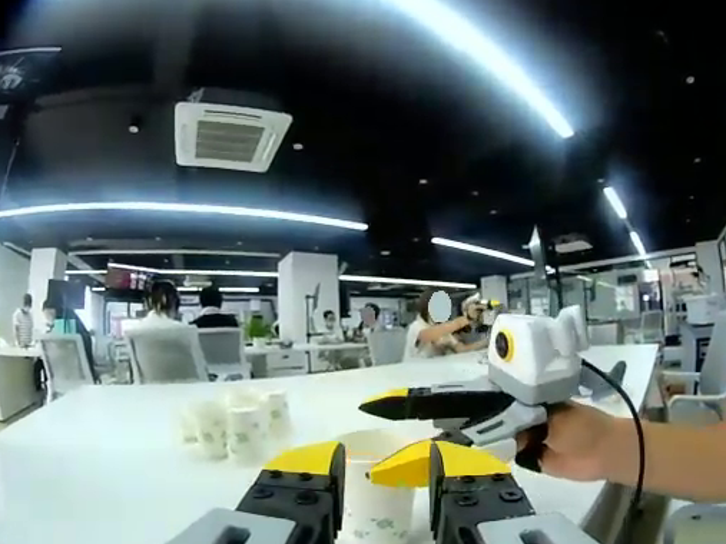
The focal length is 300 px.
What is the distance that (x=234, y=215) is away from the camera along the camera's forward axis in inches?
159.29

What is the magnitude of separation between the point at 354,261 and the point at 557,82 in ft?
14.320

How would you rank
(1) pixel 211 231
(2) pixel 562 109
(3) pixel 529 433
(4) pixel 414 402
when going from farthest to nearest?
(1) pixel 211 231 > (2) pixel 562 109 > (4) pixel 414 402 > (3) pixel 529 433

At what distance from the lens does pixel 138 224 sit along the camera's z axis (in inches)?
151.37

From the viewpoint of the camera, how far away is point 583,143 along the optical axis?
228.7cm

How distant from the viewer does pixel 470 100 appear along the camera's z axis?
6.890ft

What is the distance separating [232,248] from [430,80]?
4.360 meters

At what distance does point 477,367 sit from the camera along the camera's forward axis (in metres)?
1.138

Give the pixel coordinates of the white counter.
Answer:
(96, 478)

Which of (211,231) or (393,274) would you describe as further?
(393,274)

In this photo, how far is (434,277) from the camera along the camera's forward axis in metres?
5.295

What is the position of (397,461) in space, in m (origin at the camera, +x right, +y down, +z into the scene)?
(0.020, 0.122, 0.168)

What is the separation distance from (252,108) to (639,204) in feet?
16.471

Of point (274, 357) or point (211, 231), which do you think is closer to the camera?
point (274, 357)

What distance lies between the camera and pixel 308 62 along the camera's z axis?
1.777 metres

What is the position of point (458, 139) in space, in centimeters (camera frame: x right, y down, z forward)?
(87.8, -129.1, 261.0)

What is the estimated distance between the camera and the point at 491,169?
3019 mm

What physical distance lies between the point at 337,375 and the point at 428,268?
436.6 cm
